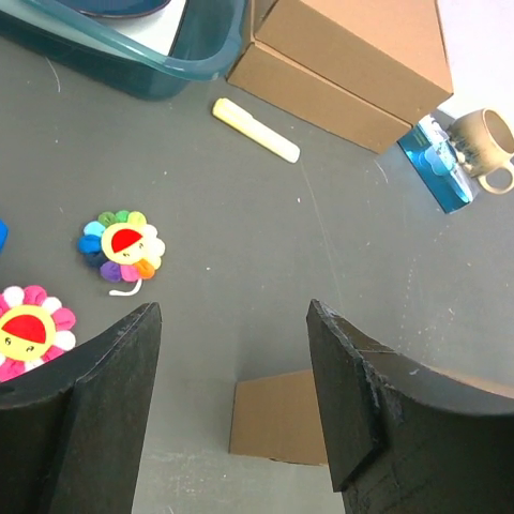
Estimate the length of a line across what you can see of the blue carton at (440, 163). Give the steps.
Actual size ≈ 5.9 cm
Endpoints: (421, 177), (455, 154)
Size in the image = √((455 - 421)² + (177 - 154)²) = 41 px
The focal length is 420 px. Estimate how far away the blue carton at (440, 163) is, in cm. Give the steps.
Depth = focal length · actual size / size in the image = 420 · 5.9 / 41 = 60.4 cm
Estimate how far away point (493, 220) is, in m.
0.717
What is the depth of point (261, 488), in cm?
36.4
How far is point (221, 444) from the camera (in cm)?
35.9
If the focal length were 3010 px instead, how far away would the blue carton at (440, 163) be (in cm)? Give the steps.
Depth = focal length · actual size / size in the image = 3010 · 5.9 / 41 = 433.1 cm
